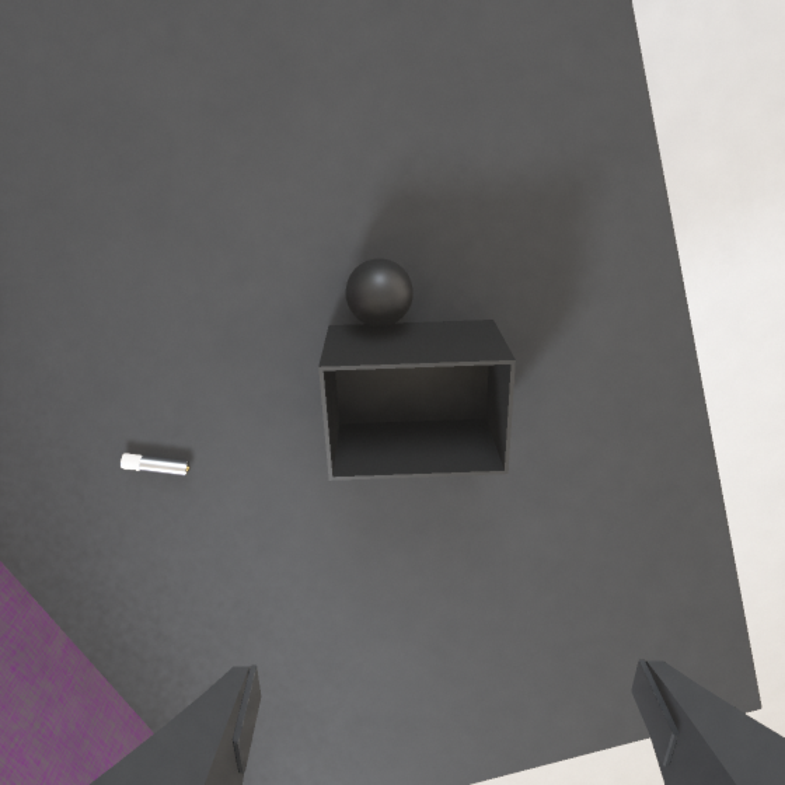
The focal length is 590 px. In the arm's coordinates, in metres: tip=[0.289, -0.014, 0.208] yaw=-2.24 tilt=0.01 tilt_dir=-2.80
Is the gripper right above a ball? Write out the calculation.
Ball: pixel (379, 292)
Going straight down, the gripper lands at: (401, 293)
Error right in the image ~ -0.012 m
Error up in the image ~ 0.003 m
Image right, in the arm's axes = (cos(yaw), sin(yaw)) = (cos(-2.24), sin(-2.24)) = (-0.620, -0.784)
Image up, in the arm's axes = (-sin(yaw), cos(yaw)) = (0.784, -0.620)
Move = error right * image right + error up * image up = -0.012 * (-0.620, -0.784) + 0.003 * (0.784, -0.620) = (0.010, 0.008) m
Target = tip + move = (0.289, -0.014) + (0.010, 0.008) = (0.299, -0.006) m
Distance to move = sqrt(0.010**2 + 0.008**2) = 0.013 m
Lined up (within 0.02 m)? 0.013 < 0.02, so yes
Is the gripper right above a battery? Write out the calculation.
Battery: pixel (154, 464)
Going straight down, the gripper lands at: (401, 293)
Error right in the image ~ -0.171 m
Error up in the image ~ -0.126 m
Image right, in the arm's axes = (cos(yaw), sin(yaw)) = (cos(-2.24), sin(-2.24)) = (-0.620, -0.784)
Image up, in the arm's axes = (-sin(yaw), cos(yaw)) = (0.784, -0.620)
Move = error right * image right + error up * image up = -0.171 * (-0.620, -0.784) + (-0.126) * (0.784, -0.620) = (0.007, 0.212) m
Target = tip + move = (0.289, -0.014) + (0.007, 0.212) = (0.296, 0.198) m
Distance to move = sqrt(0.007**2 + 0.212**2) = 0.212 m
Lined up (within 0.02 m)? 0.212 >= 0.02, so no
